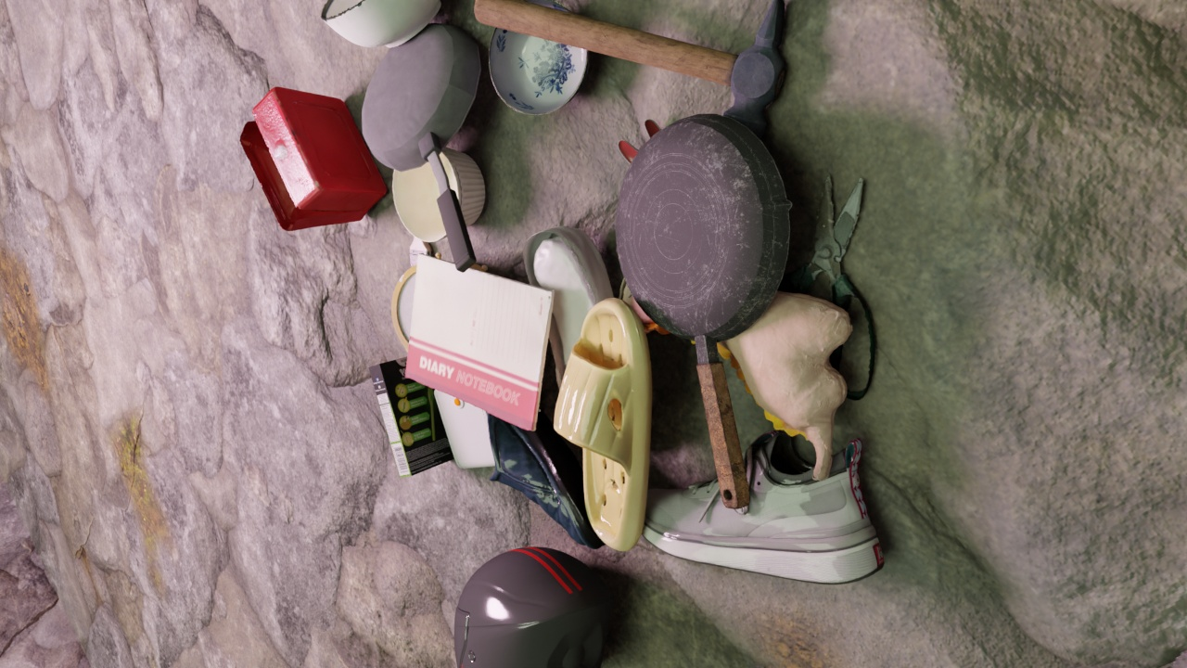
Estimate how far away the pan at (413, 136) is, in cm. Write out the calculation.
Opposite edges: (465, 34), (457, 269)
Physical size ≈ 25.5 cm
Apparent size = √((465 - 457)² + (269 - 34)²) = 235 px
Focal length ≈ 850 px
Depth = focal length · physical size / apparent size = 850 · 25.5 / 235 = 92.2 cm
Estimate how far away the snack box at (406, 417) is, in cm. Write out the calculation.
Opposite edges: (389, 360), (424, 471)
Physical size ≈ 15.2 cm
Apparent size = √((424 - 389)² + (471 - 360)²) = 116 px
Depth = focal length · physical size / apparent size = 850 · 15.2 / 116 = 111.4 cm
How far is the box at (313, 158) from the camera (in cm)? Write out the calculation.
Opposite edges: (275, 87), (342, 223)
Physical size ≈ 19.6 cm
Apparent size = √((342 - 275)² + (223 - 87)²) = 152 px
Depth = focal length · physical size / apparent size = 850 · 19.6 / 152 = 109.6 cm
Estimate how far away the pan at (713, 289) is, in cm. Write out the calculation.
Opposite edges: (758, 137), (725, 506)
Physical size ≈ 32.6 cm
Apparent size = √((758 - 725)² + (506 - 137)²) = 370 px
Depth = focal length · physical size / apparent size = 850 · 32.6 / 370 = 74.9 cm
